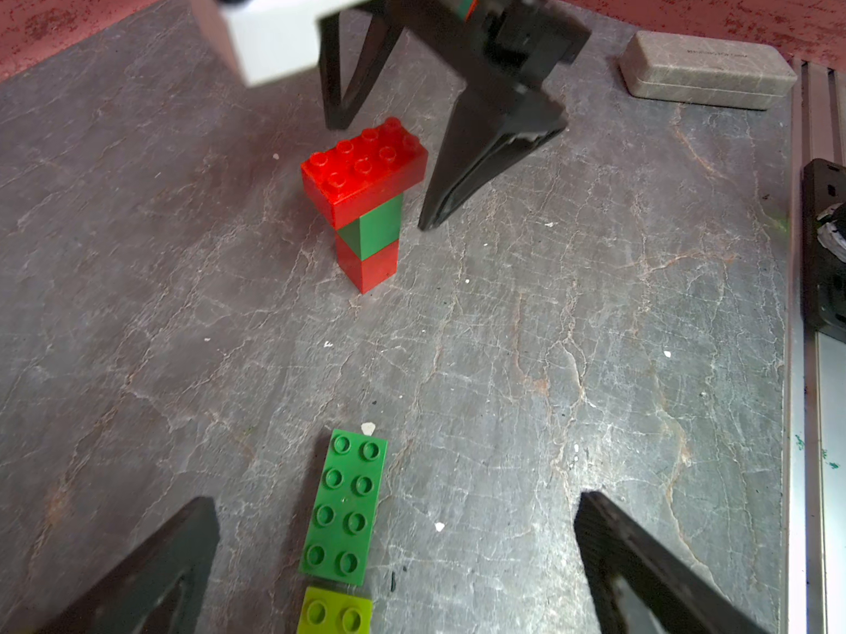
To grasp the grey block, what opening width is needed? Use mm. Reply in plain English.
The breadth of the grey block is about 70 mm.

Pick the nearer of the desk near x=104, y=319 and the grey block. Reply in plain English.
Out of the desk and the grey block, closest to the camera is the desk.

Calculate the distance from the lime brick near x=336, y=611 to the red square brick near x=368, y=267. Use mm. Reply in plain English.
The segment joining the lime brick near x=336, y=611 and the red square brick near x=368, y=267 has a length of 176 mm.

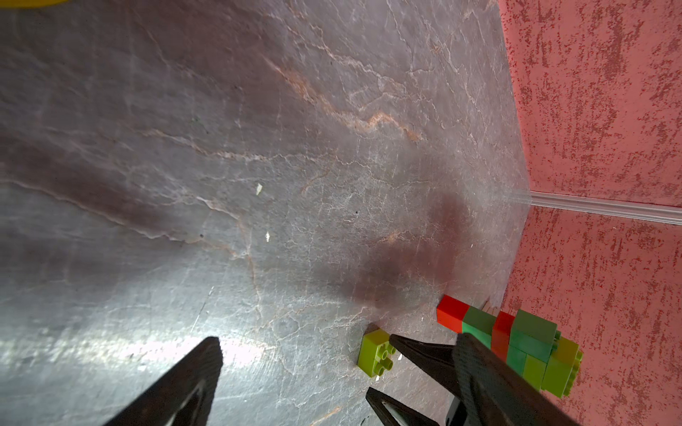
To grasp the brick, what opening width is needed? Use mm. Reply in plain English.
The breadth of the brick is about 33 mm.

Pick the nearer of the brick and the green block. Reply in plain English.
Out of the brick and the green block, closest to the camera is the brick.

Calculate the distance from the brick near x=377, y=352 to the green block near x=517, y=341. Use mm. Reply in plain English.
The segment joining the brick and the green block has a length of 190 mm.

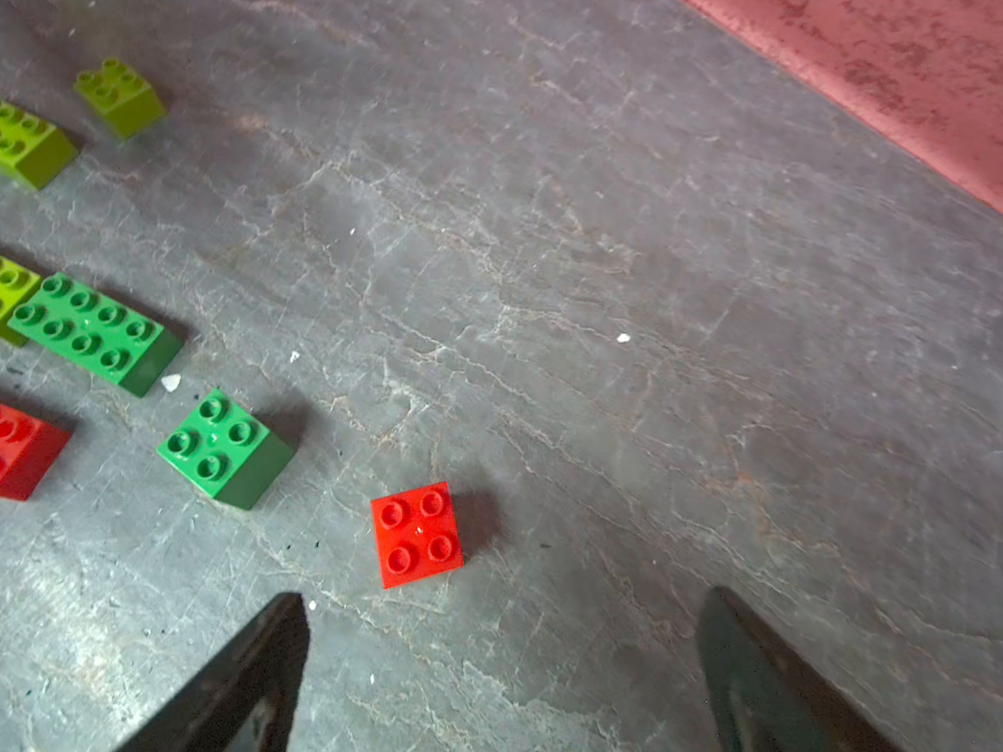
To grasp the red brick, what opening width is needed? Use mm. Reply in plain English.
The breadth of the red brick is about 32 mm.

